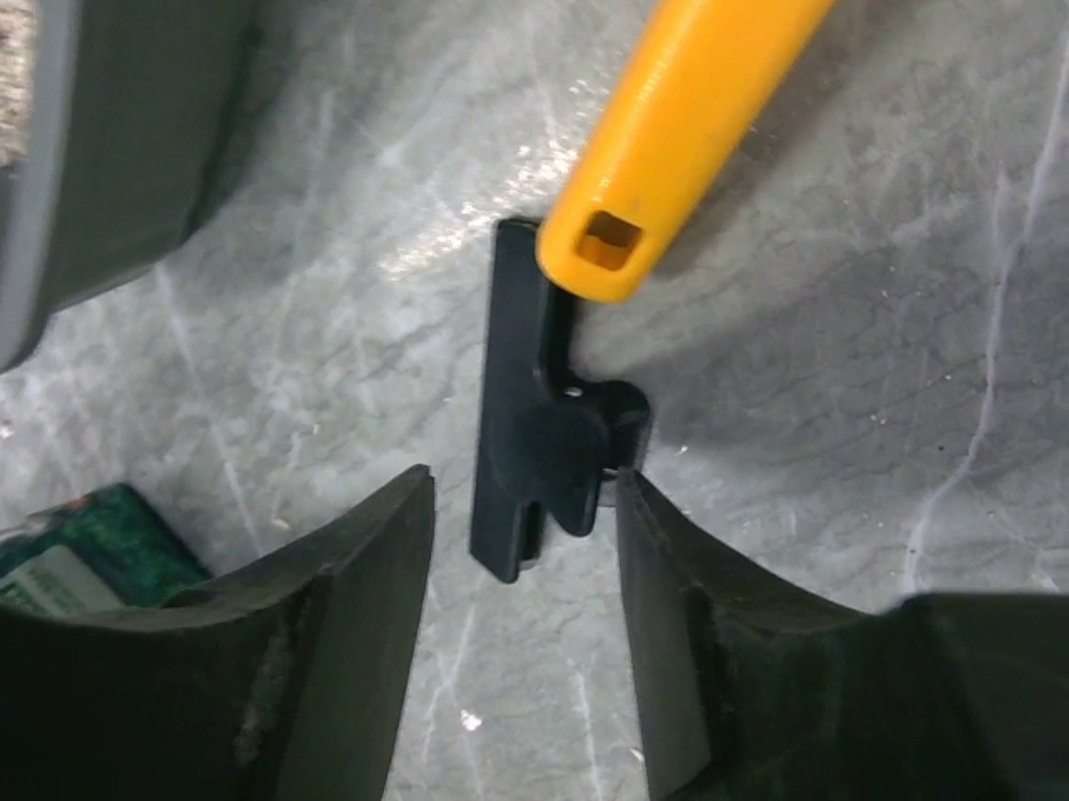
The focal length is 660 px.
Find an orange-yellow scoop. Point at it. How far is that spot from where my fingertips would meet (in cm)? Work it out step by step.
Where the fingertips would meet: pixel (523, 478), depth ≈ 14.9 cm
Orange-yellow scoop: pixel (710, 59), depth ≈ 9.9 cm
Forward = object depth − fingertip depth = 9.9 − 14.9 = -5.0 cm
Right of the fingertips ≈ 3.0 cm
Down from the fingertips ≈ -7.0 cm
Straight-line distance = √(forward² + right² + down²) = √((-5.0)² + 3.0² + (-7.0)²) = 9.1 cm
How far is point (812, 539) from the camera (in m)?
0.16
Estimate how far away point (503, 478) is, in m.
0.17
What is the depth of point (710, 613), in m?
0.07
